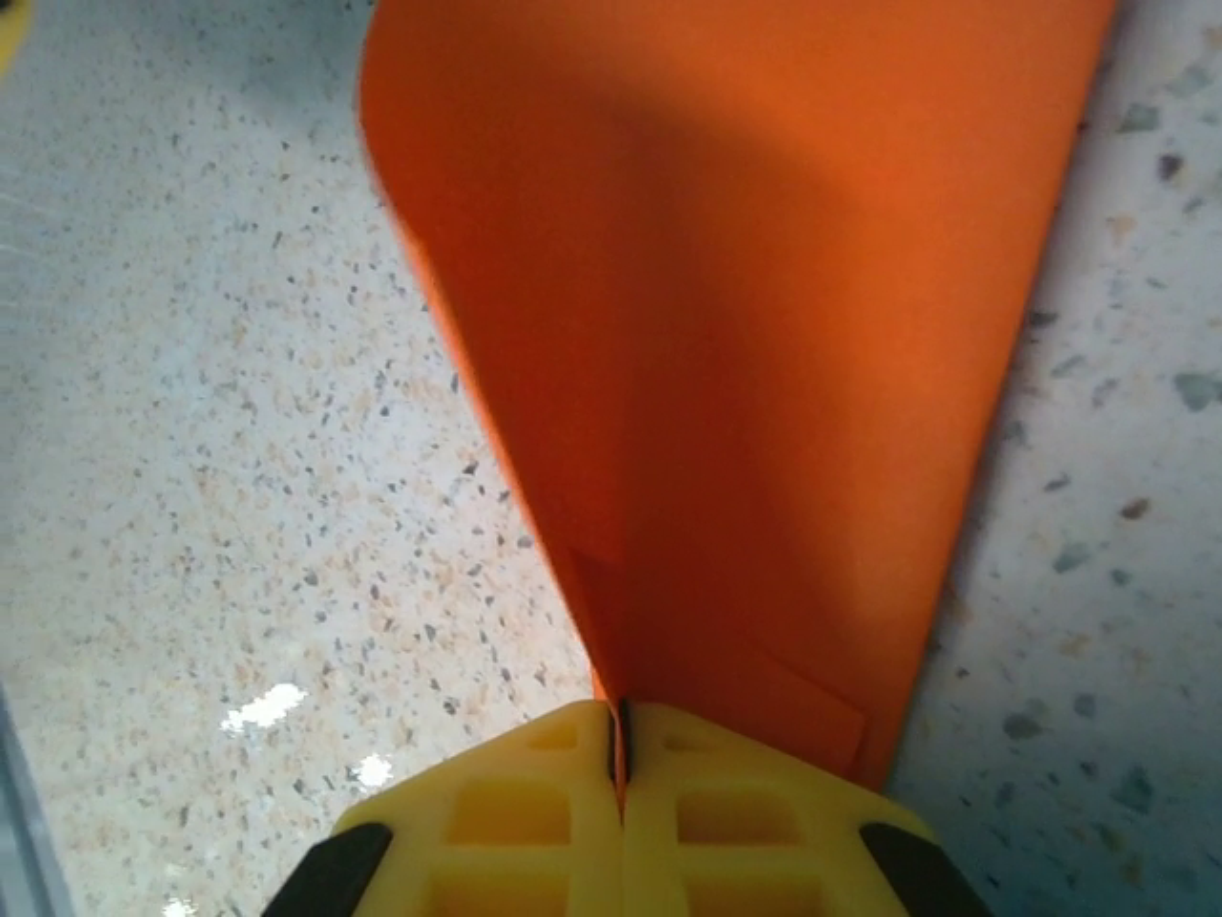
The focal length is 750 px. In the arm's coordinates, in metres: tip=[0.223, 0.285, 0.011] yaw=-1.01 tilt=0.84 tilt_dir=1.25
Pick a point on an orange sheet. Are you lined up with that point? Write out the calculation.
Orange sheet: at (728, 237)
Spot straight below the gripper: (647, 737)
Error right in the picture ≈ 0.018 m
Error up in the picture ≈ 0.061 m
Picture right, in the arm's axes = (cos(yaw), sin(yaw)) = (cos(-1.01), sin(-1.01)) = (0.532, -0.847)
Picture up, in the arm's axes = (-sin(yaw), cos(yaw)) = (0.847, 0.532)
Move = error right · picture right + error up · picture up = 0.018 · (0.532, -0.847) + 0.061 · (0.847, 0.532) = (0.061, 0.017) m
Target = tip + move = (0.223, 0.285) + (0.061, 0.017) = (0.284, 0.302) m
Distance to move = √(0.061² + 0.017²) = 0.063 m
Lined up (within 0.02 m)? 0.063 ≥ 0.02, so no
